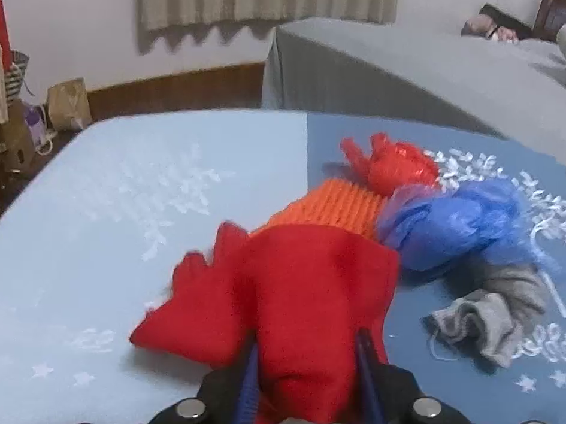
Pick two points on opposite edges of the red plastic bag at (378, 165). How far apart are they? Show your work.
True span ≈ 6.2 cm
Edges: (350, 171), (430, 157)
Span in the image = √((430 - 350)² + (171 - 157)²) = 81 px
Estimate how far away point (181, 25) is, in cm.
160.8
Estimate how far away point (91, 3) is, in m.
1.299
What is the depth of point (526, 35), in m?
2.067
